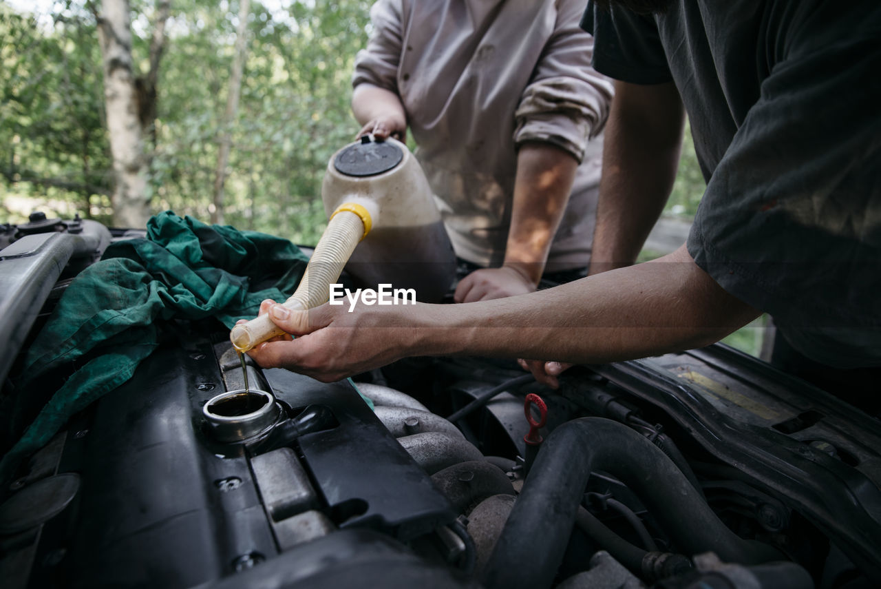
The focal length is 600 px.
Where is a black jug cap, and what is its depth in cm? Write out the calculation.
Pixel: (367, 158)
Endpoints: (333, 163), (402, 153)
Size in the image = √((402 - 333)² + (163 - 153)²) = 70 px
True size ≈ 8.7 cm
Depth = focal length × true size / size in the image = 600 × 8.7 / 70 = 74.6 cm
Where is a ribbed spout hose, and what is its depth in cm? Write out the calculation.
Pixel: (314, 274)
Endpoints: (245, 350), (367, 211)
Size in the image = √((367 - 245)² + (350 - 211)²) = 185 px
True size ≈ 18.6 cm
Depth = focal length × true size / size in the image = 600 × 18.6 / 185 = 60.3 cm
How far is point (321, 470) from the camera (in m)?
0.403
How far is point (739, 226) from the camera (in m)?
0.413
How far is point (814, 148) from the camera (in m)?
0.373
